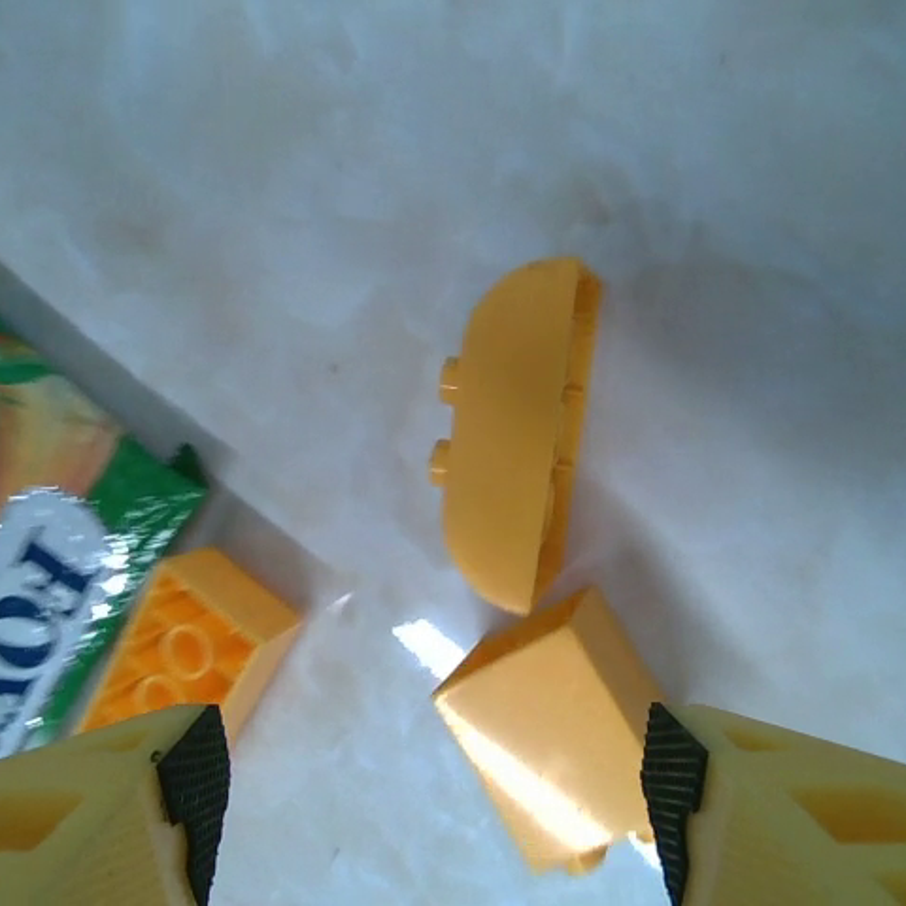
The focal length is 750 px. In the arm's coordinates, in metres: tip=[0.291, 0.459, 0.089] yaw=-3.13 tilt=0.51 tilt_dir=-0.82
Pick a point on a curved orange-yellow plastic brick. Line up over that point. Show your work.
Curved orange-yellow plastic brick: pixel (518, 435)
Where the gripper would land: (523, 636)
Offset right in the image ~ -0.001 m
Offset up in the image ~ 0.037 m
Image right, in the arm's axes = (cos(yaw), sin(yaw)) = (cos(-3.13), sin(-3.13)) = (-1.000, -0.012)
Image up, in the arm's axes = (-sin(yaw), cos(yaw)) = (0.012, -1.000)
Move = offset right * image right + offset up * image up = -0.001 * (-1.000, -0.012) + 0.037 * (0.012, -1.000) = (0.001, -0.037) m
New position = tip + move = (0.291, 0.459) + (0.001, -0.037) = (0.292, 0.422) m
Distance to move = sqrt(0.001**2 + (-0.037)**2) = 0.037 m
Lined up before the move (within 0.02 m)? 0.037 >= 0.02, so no
